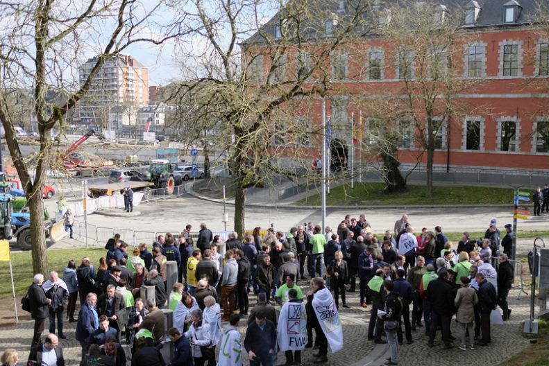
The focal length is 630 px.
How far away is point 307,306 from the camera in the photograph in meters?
12.2

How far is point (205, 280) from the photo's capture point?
41.7 ft

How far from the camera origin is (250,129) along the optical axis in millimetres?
19691

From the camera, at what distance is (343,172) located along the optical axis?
20.6 m

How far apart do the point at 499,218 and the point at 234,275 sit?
21.3 metres

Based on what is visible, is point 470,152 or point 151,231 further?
point 470,152

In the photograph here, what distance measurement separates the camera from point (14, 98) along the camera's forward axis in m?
16.1

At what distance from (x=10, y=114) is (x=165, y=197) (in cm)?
2974

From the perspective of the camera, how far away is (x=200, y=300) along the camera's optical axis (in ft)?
41.0

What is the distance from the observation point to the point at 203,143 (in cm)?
2038

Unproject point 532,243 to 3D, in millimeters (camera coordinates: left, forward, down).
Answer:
(-9515, 22817, 2236)

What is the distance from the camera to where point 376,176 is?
45.8 metres

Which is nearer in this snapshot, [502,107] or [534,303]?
[534,303]

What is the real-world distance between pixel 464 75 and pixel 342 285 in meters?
33.6

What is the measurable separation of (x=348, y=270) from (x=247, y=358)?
5.69m

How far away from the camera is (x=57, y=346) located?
32.6 ft

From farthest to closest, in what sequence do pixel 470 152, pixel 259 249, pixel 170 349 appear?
1. pixel 470 152
2. pixel 259 249
3. pixel 170 349

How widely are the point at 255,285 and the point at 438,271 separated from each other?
570cm

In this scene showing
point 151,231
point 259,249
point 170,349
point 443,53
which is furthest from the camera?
point 443,53

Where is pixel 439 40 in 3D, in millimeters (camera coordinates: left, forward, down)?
(-10180, 38678, -8789)

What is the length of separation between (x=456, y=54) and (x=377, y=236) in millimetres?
19952

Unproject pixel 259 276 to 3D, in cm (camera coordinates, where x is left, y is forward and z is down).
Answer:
(37, 1548, 229)
